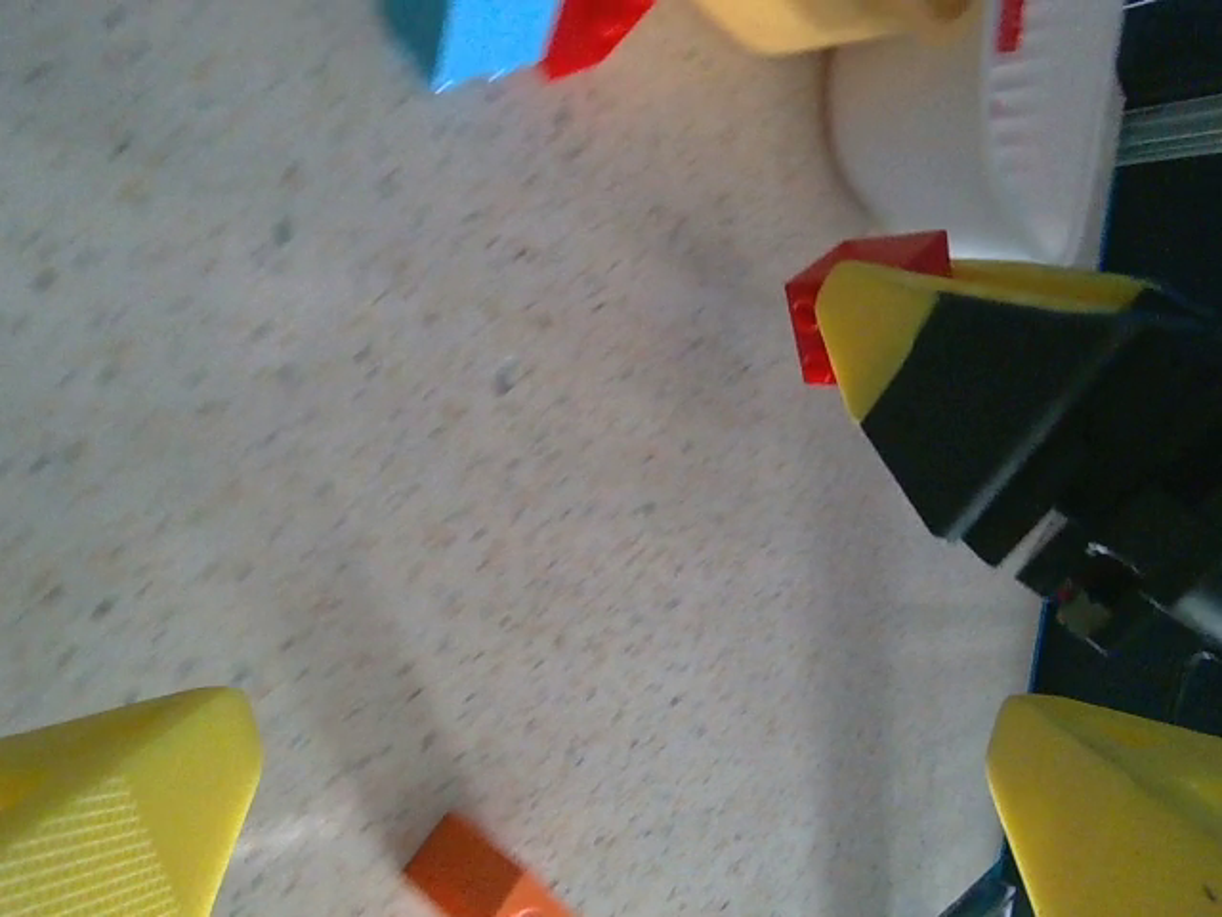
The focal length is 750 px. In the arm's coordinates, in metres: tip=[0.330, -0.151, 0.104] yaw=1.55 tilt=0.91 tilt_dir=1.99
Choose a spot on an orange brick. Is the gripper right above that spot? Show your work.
Orange brick: pixel (476, 879)
Going straight down, the gripper lands at: (284, 582)
Error right in the image ≈ 0.033 m
Error up in the image ≈ -0.076 m
Image right, in the arm's axes = (cos(yaw), sin(yaw)) = (cos(1.55), sin(1.55)) = (0.021, 1.000)
Image up, in the arm's axes = (-sin(yaw), cos(yaw)) = (-1.000, 0.021)
Move = error right × image right + error up × image up = 0.033 × (0.021, 1.000) + (-0.076) × (-1.000, 0.021) = (0.077, 0.031) m
Target = tip + move = (0.330, -0.151) + (0.077, 0.031) = (0.407, -0.120) m
Distance to move = √(0.077² + 0.031²) = 0.083 m
Lined up (within 0.02 m)? 0.083 ≥ 0.02, so no
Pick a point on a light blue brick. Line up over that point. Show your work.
Light blue brick: pixel (487, 35)
Going straight down, the gripper lands at: (284, 582)
Error right in the image ≈ 0.040 m
Error up in the image ≈ 0.114 m
Image right, in the arm's axes = (cos(yaw), sin(yaw)) = (cos(1.55), sin(1.55)) = (0.021, 1.000)
Image up, in the arm's axes = (-sin(yaw), cos(yaw)) = (-1.000, 0.021)
Move = error right × image right + error up × image up = 0.040 × (0.021, 1.000) + 0.114 × (-1.000, 0.021) = (-0.113, 0.042) m
Target = tip + move = (0.330, -0.151) + (-0.113, 0.042) = (0.217, -0.109) m
Distance to move = √((-0.113)² + 0.042²) = 0.121 m
Lined up to begin with (within 0.02 m)? 0.121 ≥ 0.02, so no
